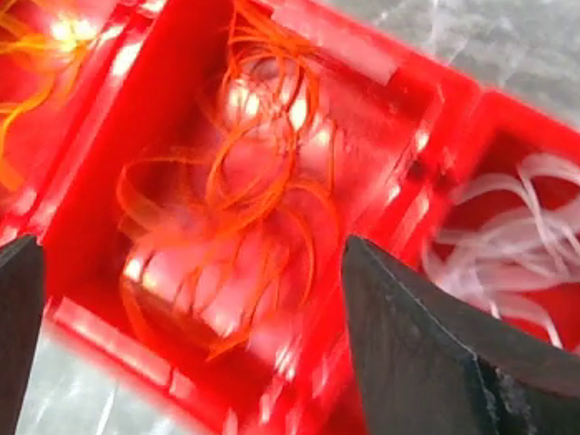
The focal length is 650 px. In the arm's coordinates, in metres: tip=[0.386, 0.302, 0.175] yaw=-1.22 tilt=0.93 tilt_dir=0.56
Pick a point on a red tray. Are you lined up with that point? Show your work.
Red tray: pixel (278, 400)
Where the gripper would land, going straight down: (299, 216)
Gap right in the picture ≈ 0.004 m
Gap up in the picture ≈ -0.061 m
Picture right, in the arm's axes = (cos(yaw), sin(yaw)) = (cos(-1.22), sin(-1.22)) = (0.344, -0.939)
Picture up, in the arm's axes = (-sin(yaw), cos(yaw)) = (0.939, 0.344)
Move = gap right * picture right + gap up * picture up = 0.004 * (0.344, -0.939) + (-0.061) * (0.939, 0.344) = (-0.056, -0.025) m
New position = tip + move = (0.386, 0.302) + (-0.056, -0.025) = (0.330, 0.277) m
Distance to move = sqrt((-0.056)^2 + (-0.025)^2) = 0.061 m
Lined up (within 0.02 m)? 0.061 >= 0.02, so no
